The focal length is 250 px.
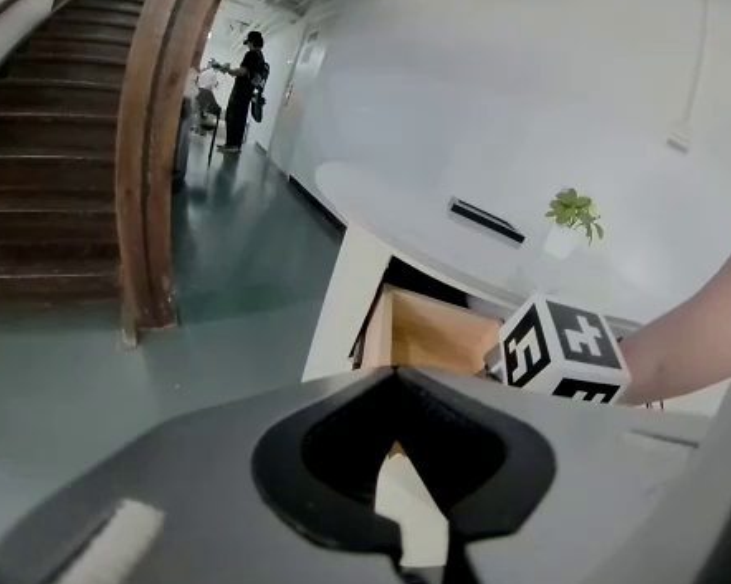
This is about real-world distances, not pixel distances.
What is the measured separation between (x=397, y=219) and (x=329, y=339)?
1.200 ft

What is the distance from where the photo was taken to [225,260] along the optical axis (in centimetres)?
131.5

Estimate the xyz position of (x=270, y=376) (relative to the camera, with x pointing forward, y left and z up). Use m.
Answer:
(0.906, 0.348, -0.314)

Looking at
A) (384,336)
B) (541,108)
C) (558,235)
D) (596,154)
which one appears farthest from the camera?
(541,108)

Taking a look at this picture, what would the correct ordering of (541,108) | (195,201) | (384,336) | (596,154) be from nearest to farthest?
(384,336)
(596,154)
(541,108)
(195,201)

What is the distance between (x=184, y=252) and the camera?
1.24 metres

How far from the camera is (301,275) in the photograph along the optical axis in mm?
1441

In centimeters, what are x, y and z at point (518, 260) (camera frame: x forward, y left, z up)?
(31.7, -21.9, 4.0)

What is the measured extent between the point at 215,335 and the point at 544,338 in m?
1.09

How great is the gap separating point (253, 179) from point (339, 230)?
1224 mm

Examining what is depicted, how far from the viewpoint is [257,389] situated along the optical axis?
851 millimetres

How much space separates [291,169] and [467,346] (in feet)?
9.58

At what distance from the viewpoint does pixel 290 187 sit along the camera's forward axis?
2562 mm

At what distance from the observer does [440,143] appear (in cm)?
118.9

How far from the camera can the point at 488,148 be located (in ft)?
3.25

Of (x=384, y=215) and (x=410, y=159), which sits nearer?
(x=384, y=215)

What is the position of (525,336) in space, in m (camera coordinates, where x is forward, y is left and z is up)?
(0.160, -0.113, -0.036)

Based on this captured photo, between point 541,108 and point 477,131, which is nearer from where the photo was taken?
point 541,108

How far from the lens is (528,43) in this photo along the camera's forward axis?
675mm

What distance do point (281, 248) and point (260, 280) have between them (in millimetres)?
369

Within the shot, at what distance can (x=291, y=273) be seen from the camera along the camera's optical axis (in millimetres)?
1426

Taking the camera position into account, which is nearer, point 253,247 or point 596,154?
point 596,154

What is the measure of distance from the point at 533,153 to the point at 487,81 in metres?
0.48
